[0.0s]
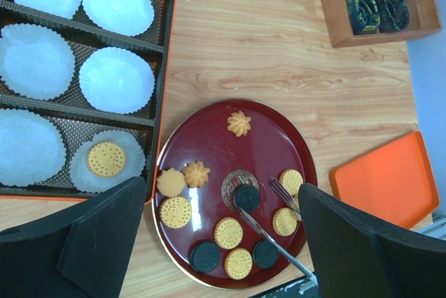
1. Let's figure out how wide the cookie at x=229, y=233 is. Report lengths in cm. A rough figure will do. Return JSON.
{"result_cm": 5}
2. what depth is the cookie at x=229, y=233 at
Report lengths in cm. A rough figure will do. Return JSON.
{"result_cm": 42}
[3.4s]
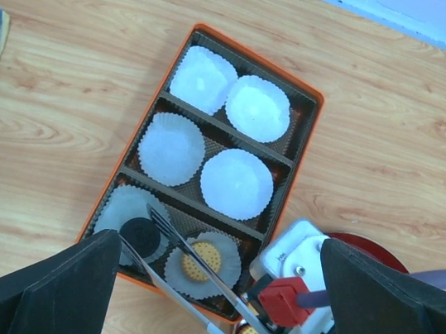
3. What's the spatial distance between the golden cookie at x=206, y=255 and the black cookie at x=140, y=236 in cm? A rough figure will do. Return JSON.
{"result_cm": 8}
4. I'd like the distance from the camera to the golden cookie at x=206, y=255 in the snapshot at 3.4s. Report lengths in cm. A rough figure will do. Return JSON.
{"result_cm": 44}
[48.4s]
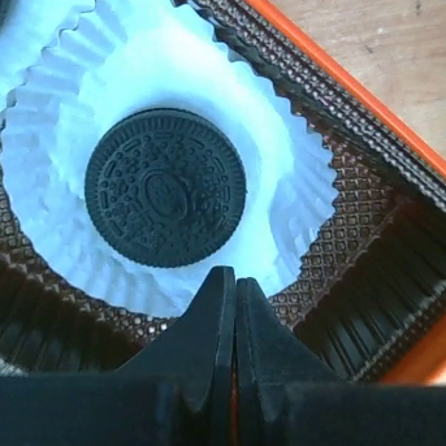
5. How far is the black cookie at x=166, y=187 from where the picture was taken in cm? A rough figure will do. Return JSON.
{"result_cm": 16}
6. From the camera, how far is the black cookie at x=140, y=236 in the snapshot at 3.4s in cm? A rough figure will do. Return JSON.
{"result_cm": 42}
